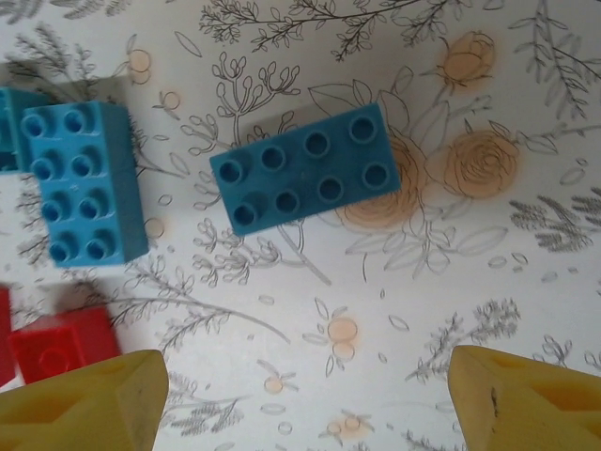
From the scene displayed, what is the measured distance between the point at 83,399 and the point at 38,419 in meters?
0.011

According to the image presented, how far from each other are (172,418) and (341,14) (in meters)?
0.195

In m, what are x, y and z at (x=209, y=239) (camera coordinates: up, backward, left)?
(-0.006, -0.159, 0.041)

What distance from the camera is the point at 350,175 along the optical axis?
5.04 inches

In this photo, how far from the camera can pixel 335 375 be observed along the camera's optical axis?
0.164 meters

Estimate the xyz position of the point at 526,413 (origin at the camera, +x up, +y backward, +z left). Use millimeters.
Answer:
(-33, -64, -39)

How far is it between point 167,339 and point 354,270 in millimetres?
93

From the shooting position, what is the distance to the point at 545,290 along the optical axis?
0.485 ft

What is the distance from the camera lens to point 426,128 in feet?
0.465

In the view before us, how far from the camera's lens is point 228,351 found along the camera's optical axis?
16.8 centimetres

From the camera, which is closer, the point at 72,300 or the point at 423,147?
the point at 423,147

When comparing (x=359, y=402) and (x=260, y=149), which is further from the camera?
(x=359, y=402)

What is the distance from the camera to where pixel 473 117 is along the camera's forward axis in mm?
139

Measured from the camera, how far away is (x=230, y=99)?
5.82 inches

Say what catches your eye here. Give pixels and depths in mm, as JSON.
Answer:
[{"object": "blue lego", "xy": [305, 166], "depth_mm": 129}, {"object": "red lego", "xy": [61, 343], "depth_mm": 152}]

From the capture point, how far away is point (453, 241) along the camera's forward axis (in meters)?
0.148

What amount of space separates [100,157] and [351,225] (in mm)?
101
